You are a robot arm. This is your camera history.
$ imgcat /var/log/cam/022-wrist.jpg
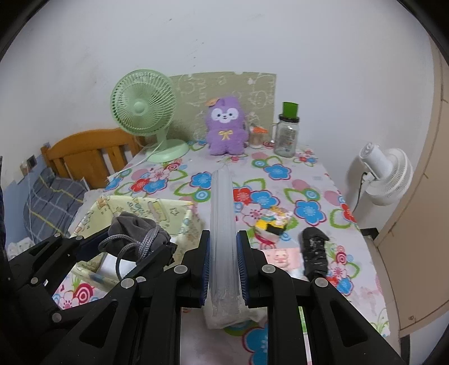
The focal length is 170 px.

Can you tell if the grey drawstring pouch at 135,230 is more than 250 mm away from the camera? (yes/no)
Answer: No.
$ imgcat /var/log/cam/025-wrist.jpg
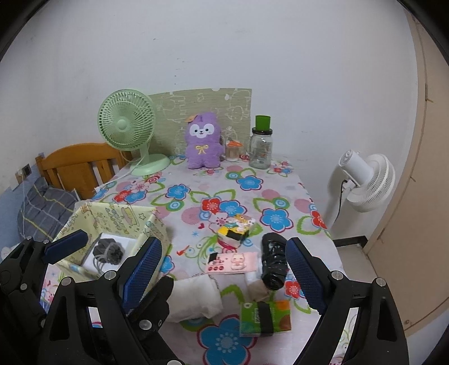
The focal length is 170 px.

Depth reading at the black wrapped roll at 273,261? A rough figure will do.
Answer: Around 268 mm.
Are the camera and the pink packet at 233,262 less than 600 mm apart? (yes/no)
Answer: Yes.
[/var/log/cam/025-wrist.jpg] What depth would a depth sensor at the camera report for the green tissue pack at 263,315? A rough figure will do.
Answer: Around 194 mm.
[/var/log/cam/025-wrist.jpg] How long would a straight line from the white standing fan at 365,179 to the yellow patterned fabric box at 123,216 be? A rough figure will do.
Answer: Around 844 mm.
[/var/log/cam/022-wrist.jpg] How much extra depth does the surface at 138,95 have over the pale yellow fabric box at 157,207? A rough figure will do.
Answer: Around 117 mm.
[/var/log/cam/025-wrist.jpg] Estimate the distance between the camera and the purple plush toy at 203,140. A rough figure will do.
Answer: Around 594 mm.
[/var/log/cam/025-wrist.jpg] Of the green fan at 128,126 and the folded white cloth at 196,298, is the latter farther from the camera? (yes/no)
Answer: No.
